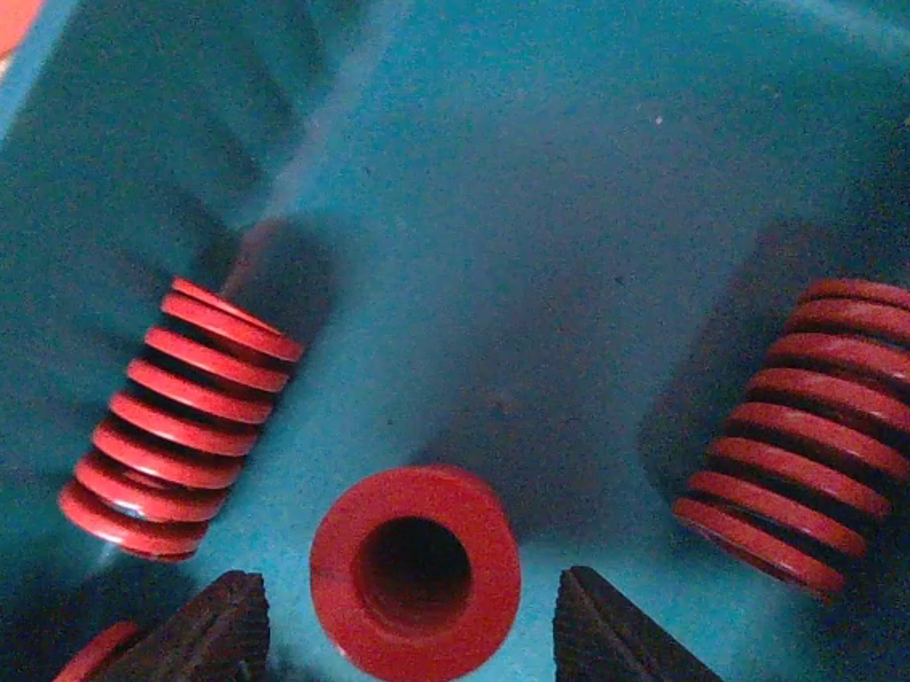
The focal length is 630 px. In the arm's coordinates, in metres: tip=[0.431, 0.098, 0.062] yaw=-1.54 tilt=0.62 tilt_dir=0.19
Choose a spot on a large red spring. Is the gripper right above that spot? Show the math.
Large red spring: at (809, 467)
Going straight down, the gripper lands at: (412, 598)
Offset right in the picture ≈ 0.066 m
Offset up in the picture ≈ 0.020 m
Picture right, in the arm's axes = (cos(yaw), sin(yaw)) = (cos(-1.54), sin(-1.54)) = (0.031, -1.000)
Picture up, in the arm's axes = (-sin(yaw), cos(yaw)) = (1.000, 0.031)
Move = offset right × picture right + offset up × picture up = 0.066 × (0.031, -1.000) + 0.020 × (1.000, 0.031) = (0.022, -0.065) m
New position = tip + move = (0.431, 0.098) + (0.022, -0.065) = (0.453, 0.033) m
Length of the move = √(0.022² + (-0.065)²) = 0.069 m
Lined up (within 0.02 m)? 0.069 ≥ 0.02, so no
